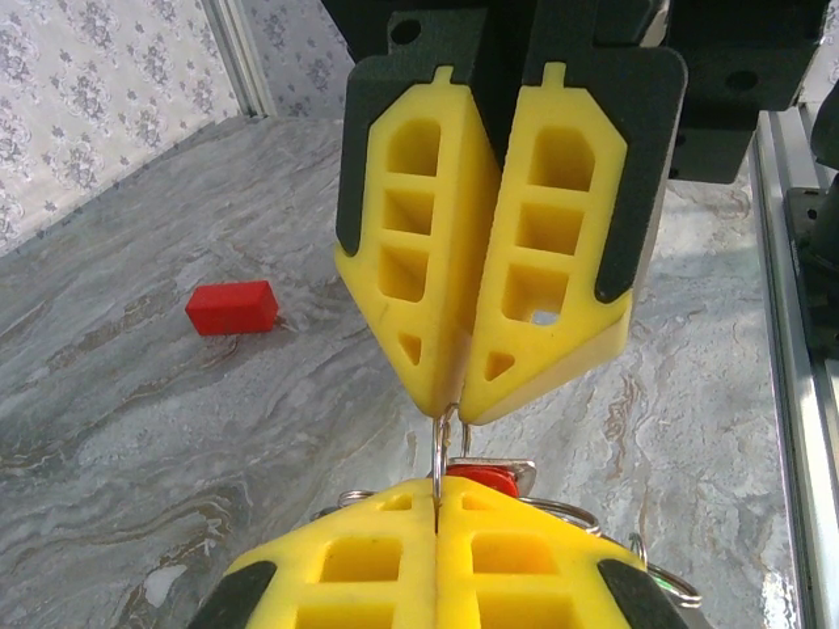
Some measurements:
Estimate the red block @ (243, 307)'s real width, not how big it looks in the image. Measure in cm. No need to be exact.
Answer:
around 4 centimetres
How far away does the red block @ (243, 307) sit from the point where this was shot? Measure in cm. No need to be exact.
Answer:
around 39 centimetres
